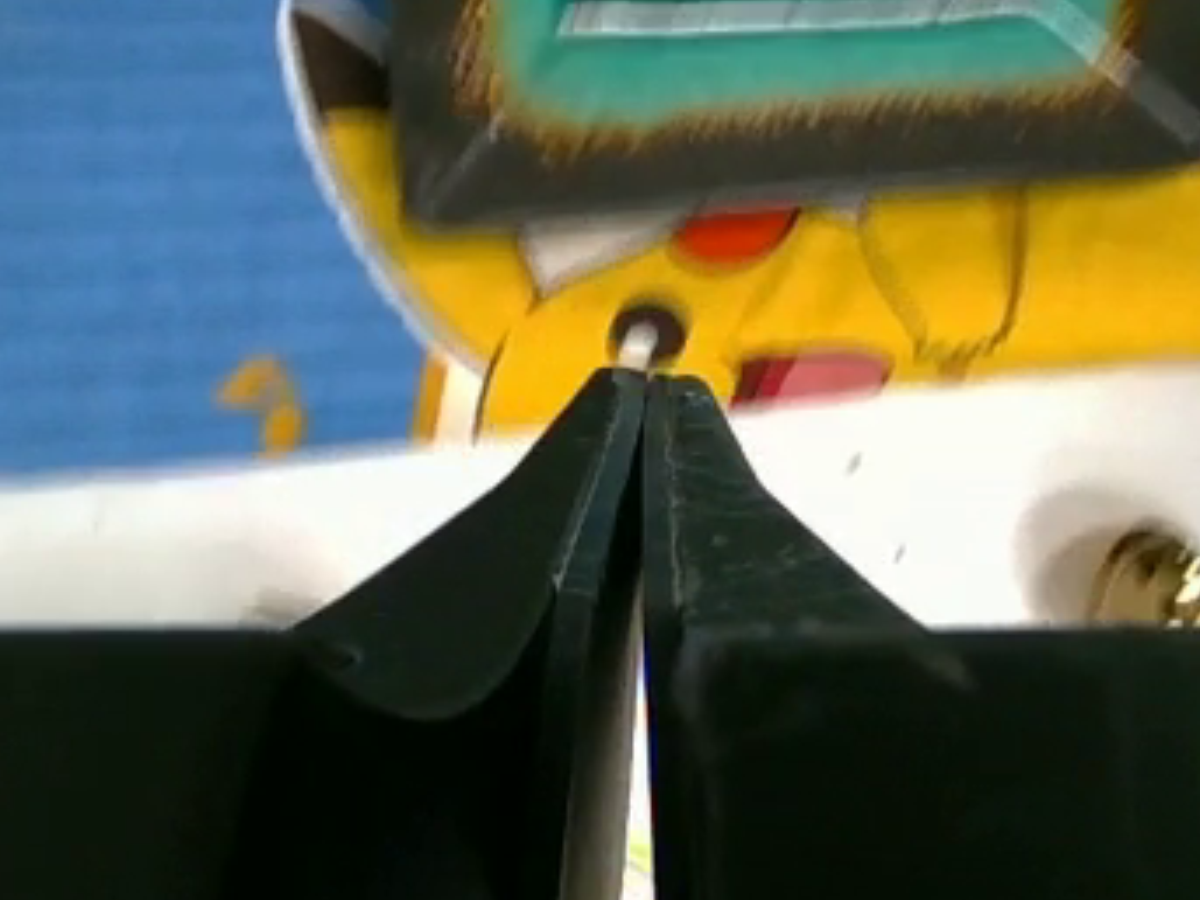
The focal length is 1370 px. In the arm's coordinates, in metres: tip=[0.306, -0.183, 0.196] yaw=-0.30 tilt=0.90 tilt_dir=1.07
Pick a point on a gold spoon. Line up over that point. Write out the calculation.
Gold spoon: pixel (1156, 579)
Where the gripper would land: (487, 311)
Error right in the image ~ 0.170 m
Error up in the image ~ -0.073 m
Image right, in the arm's axes = (cos(yaw), sin(yaw)) = (cos(-0.30), sin(-0.30)) = (0.955, -0.296)
Image up, in the arm's axes = (-sin(yaw), cos(yaw)) = (0.296, 0.955)
Move = error right * image right + error up * image up = 0.170 * (0.955, -0.296) + (-0.073) * (0.296, 0.955) = (0.141, -0.120) m
New position = tip + move = (0.306, -0.183) + (0.141, -0.120) = (0.447, -0.303) m
Length of the move = sqrt(0.141**2 + (-0.120)**2) = 0.185 m
Lined up before the move (within 0.02 m)? 0.185 >= 0.02, so no
